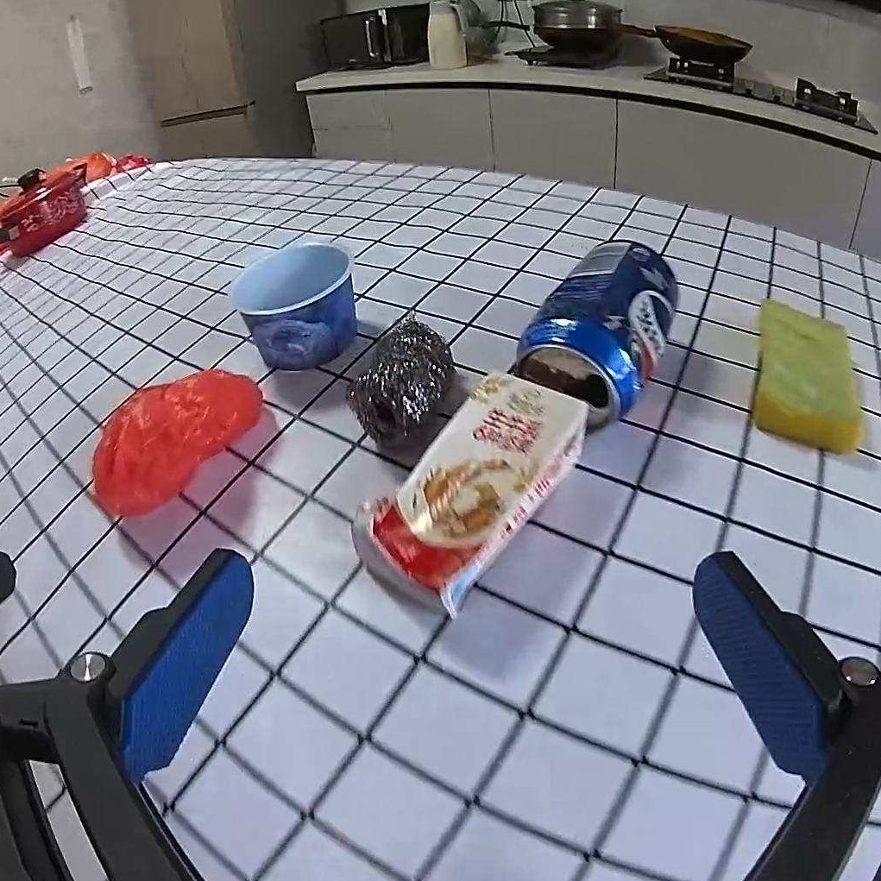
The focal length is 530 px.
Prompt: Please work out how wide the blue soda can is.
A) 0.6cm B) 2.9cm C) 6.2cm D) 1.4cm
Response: C

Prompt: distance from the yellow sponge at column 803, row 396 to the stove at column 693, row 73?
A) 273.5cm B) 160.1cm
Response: B

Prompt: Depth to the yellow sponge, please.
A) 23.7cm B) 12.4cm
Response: A

